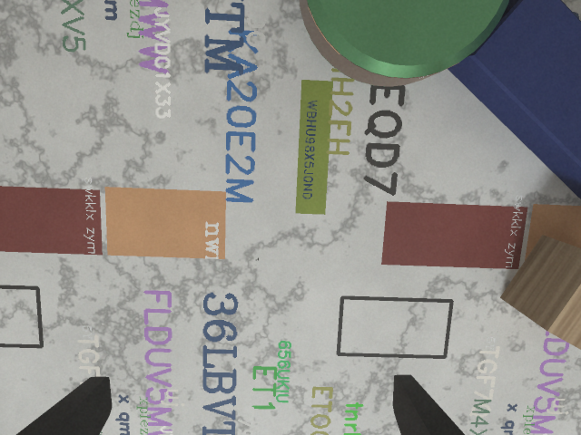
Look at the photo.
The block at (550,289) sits 155 millimetres from the gripper's fingertips.
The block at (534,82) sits 166 millimetres from the gripper's fingertips.
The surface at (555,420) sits 215 millimetres from the gripper's fingertips.
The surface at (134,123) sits 143 millimetres from the gripper's fingertips.
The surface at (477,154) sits 161 millimetres from the gripper's fingertips.
